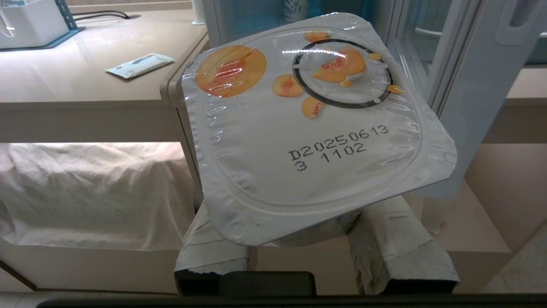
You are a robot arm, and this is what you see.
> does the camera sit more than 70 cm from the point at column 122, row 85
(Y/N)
N.
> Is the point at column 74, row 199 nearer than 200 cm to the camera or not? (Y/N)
Y.
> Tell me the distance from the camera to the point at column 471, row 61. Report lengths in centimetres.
~19.4 cm.
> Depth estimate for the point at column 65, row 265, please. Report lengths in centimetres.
~96.1 cm.
